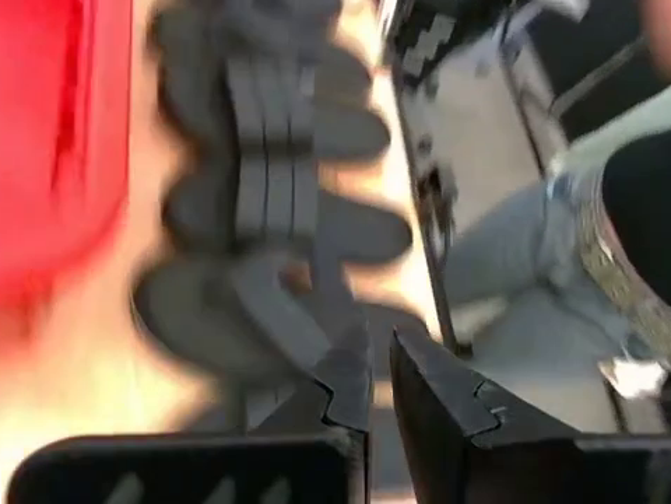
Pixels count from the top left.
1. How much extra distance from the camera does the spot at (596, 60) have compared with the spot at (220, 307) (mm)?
Approx. 2283 millimeters.
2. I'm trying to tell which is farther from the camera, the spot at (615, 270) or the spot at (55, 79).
The spot at (615, 270).
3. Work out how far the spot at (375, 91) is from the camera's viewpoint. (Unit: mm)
Approx. 613 millimeters.
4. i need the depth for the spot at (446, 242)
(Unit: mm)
Approx. 532 millimeters.
